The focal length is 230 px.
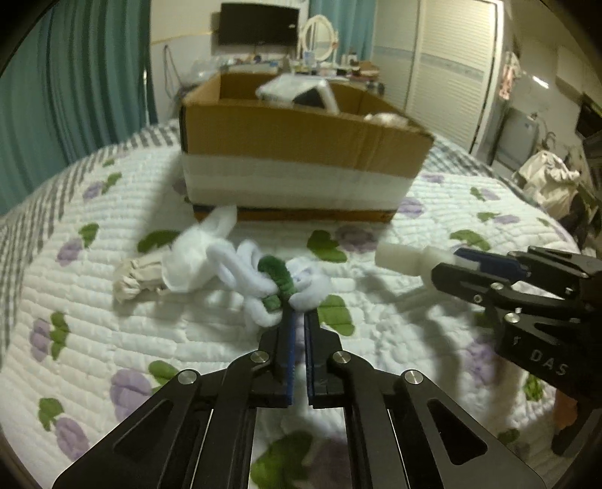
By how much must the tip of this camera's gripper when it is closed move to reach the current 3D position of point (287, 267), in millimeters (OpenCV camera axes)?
(-7, -26, 4)

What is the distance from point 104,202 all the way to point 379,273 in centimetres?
30.7

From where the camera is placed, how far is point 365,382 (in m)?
0.064

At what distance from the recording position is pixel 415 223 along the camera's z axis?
0.792 feet

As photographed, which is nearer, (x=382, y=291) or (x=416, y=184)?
(x=382, y=291)

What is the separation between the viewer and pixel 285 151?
15.4cm

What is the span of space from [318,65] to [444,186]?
206.5cm

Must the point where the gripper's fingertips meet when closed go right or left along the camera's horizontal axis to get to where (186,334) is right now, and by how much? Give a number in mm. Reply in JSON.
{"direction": "left", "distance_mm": 73}

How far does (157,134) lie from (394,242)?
39.3cm

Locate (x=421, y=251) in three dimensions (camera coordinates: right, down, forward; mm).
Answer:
(84, -1, 145)

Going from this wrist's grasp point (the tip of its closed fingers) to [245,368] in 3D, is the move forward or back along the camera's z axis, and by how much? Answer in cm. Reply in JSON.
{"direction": "back", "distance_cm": 5.8}

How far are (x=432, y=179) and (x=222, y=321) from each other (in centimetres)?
35.2

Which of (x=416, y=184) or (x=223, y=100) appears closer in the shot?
(x=223, y=100)

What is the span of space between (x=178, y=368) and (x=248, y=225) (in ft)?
0.433

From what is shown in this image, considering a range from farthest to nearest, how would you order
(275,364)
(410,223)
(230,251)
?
(410,223), (230,251), (275,364)

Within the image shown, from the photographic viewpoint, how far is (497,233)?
7.38 inches

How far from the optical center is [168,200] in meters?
0.211

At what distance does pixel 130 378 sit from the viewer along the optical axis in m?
0.106

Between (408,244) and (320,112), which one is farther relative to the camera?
(408,244)

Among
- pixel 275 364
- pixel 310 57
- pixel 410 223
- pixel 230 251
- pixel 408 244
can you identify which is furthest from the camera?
pixel 310 57

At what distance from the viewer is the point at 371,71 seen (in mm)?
1662

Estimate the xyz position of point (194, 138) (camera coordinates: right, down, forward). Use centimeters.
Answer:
(-7.2, -7.9, 13.5)

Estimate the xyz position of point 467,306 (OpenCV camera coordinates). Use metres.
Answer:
(0.123, 0.039, 0.134)

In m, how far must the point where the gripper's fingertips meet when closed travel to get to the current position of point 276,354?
0.050

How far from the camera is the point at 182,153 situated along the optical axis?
0.478ft

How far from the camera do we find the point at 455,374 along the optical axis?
3.86 inches

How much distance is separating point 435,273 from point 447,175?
29.8cm
